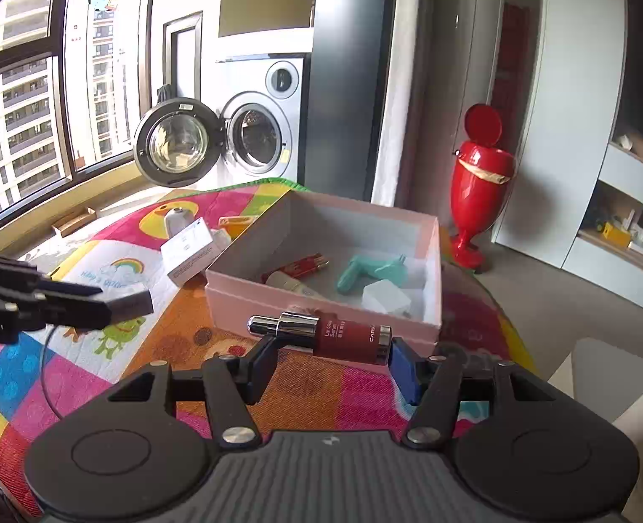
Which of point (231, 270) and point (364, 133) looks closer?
point (231, 270)

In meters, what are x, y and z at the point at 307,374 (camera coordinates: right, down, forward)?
(-0.013, 0.097, 0.259)

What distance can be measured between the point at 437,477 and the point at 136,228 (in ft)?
1.665

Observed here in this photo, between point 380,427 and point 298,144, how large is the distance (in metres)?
1.355

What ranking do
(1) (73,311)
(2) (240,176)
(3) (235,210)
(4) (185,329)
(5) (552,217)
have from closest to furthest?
(1) (73,311) < (4) (185,329) < (3) (235,210) < (5) (552,217) < (2) (240,176)

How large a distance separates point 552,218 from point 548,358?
773mm

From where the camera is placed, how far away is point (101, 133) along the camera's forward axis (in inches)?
69.45

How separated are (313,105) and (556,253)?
1457 mm

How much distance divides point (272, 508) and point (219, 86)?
182.3cm

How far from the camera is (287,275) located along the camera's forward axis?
13.99 inches

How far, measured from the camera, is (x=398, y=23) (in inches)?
35.49

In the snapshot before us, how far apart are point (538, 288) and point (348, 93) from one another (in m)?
1.244

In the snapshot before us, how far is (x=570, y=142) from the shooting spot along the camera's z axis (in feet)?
3.539

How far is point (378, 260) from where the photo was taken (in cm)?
40.2

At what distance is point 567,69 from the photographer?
912 mm

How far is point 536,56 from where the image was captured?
1.002 meters

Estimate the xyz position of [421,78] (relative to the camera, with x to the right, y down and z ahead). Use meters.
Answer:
(0.404, -0.755, 1.086)

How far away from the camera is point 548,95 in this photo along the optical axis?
1.044 m

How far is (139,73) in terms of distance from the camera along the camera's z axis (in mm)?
1714

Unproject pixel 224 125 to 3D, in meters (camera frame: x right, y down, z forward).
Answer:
(-0.532, -0.744, 1.557)

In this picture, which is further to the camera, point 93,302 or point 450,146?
point 450,146

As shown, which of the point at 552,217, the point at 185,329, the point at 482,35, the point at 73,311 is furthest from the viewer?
the point at 552,217

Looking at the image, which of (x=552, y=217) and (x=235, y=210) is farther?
(x=552, y=217)
